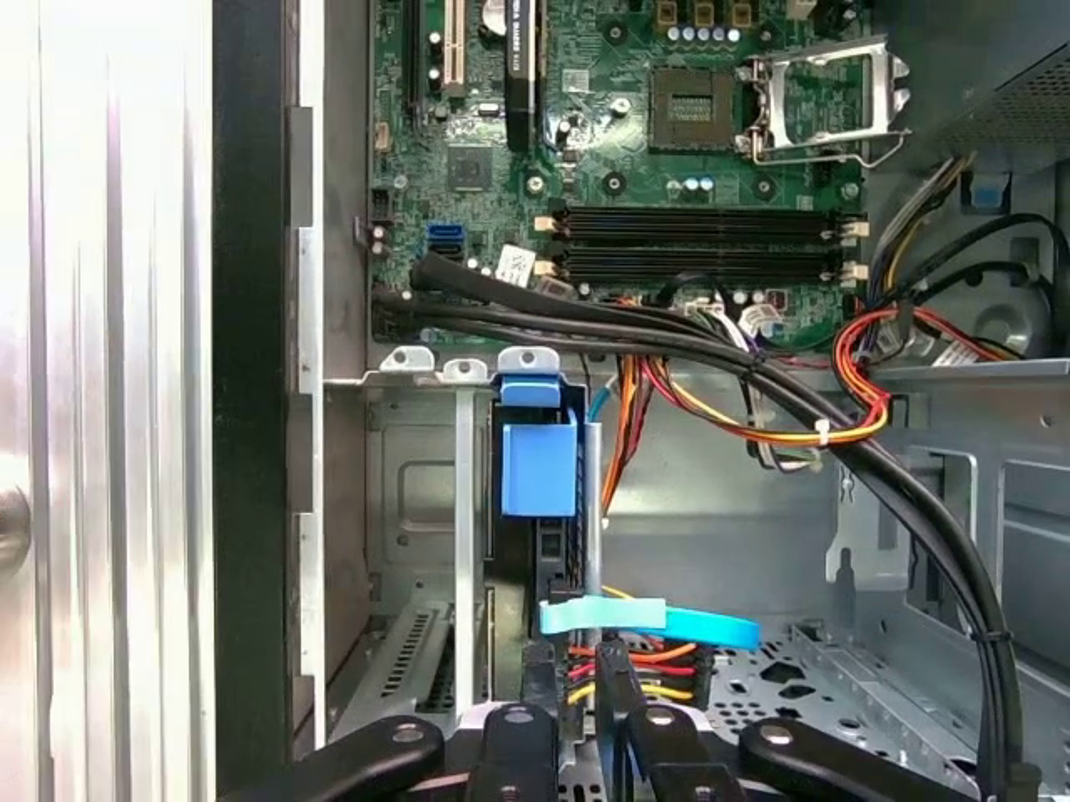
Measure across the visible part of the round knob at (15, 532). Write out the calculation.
Actual span ≈ 4.3 cm
Endpoints: (15, 488), (15, 572)
Apparent span = 572 - 488 = 84 px
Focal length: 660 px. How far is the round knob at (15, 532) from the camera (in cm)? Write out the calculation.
Depth = focal length · actual span / apparent span = 660 · 4.3 / 84 = 33.8 cm
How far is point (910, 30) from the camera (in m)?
0.300
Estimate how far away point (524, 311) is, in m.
0.258
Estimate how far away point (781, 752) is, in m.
0.103
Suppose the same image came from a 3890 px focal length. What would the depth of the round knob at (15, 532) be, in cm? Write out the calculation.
Depth = focal length · actual span / apparent span = 3890 · 4.3 / 84 = 199.1 cm
